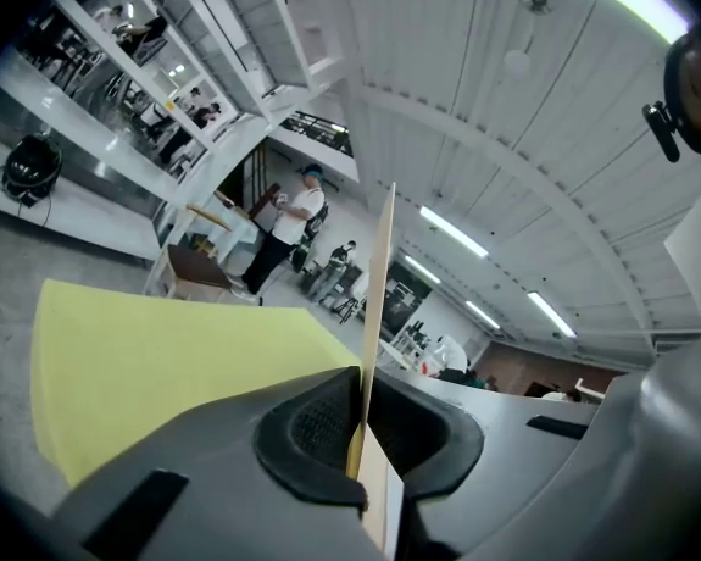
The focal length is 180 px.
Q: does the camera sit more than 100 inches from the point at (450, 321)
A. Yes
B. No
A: A.
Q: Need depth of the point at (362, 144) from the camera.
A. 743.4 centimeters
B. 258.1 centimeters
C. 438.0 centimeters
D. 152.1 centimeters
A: B.
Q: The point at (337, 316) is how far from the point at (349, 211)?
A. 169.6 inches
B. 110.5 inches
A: B.
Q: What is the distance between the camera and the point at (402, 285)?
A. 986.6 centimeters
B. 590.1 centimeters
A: B.
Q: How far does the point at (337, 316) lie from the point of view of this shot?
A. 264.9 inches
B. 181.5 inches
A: B.
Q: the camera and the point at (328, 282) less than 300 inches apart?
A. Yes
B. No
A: A.
